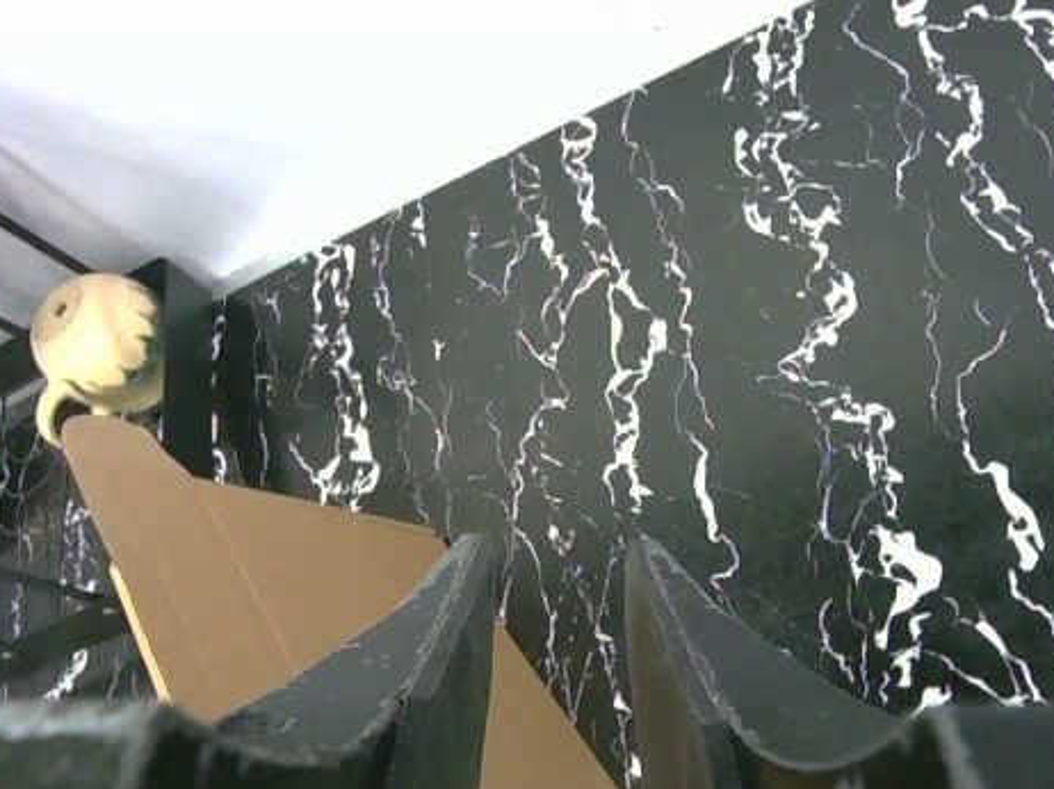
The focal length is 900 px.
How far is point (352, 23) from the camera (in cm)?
54.9
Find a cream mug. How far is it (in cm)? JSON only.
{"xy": [99, 324], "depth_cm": 64.2}
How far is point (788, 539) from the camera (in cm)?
45.6
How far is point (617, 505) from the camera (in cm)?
50.6
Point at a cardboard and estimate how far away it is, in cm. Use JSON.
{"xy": [242, 582], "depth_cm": 36.3}
